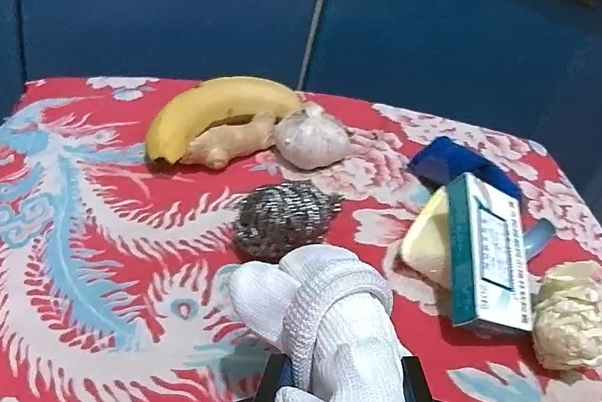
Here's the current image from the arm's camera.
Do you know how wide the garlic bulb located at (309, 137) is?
4.8 cm.

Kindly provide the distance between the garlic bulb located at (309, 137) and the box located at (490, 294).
16.2 cm.

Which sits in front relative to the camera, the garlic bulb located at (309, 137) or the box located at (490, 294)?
The box.

